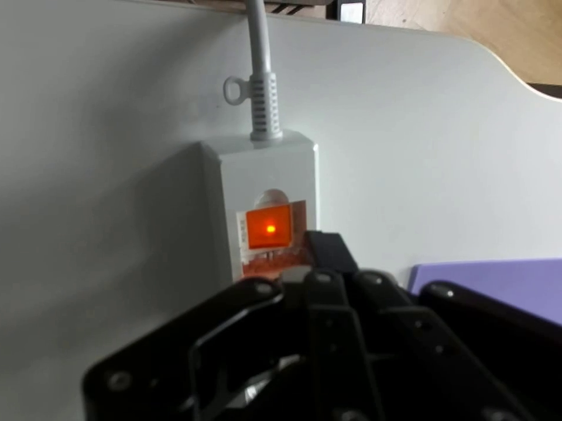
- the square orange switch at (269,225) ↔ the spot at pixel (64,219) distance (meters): 0.104
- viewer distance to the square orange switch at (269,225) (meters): 0.205
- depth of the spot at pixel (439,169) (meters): 0.272
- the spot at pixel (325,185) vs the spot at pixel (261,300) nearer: spot at pixel (261,300)
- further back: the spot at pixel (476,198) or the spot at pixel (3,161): spot at pixel (476,198)
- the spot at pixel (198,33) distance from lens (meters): 0.201
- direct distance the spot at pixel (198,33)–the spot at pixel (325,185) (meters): 0.106
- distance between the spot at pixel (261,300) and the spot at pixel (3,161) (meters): 0.154
